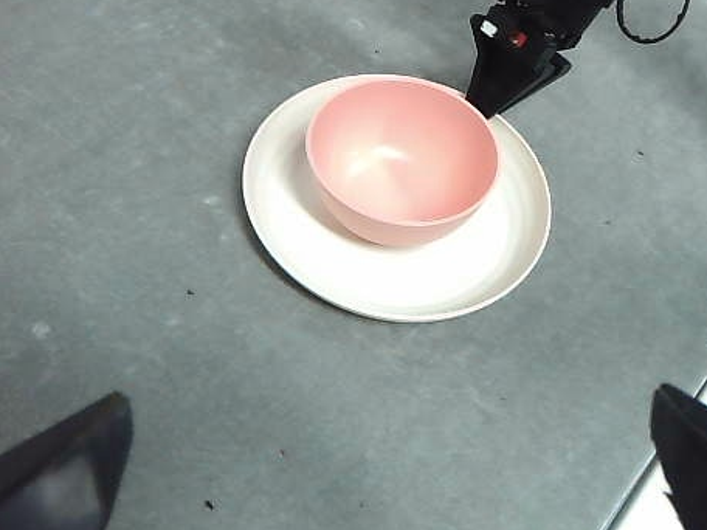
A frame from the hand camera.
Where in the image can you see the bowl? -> 400,163
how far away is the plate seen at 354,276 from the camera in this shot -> ~43.1 centimeters
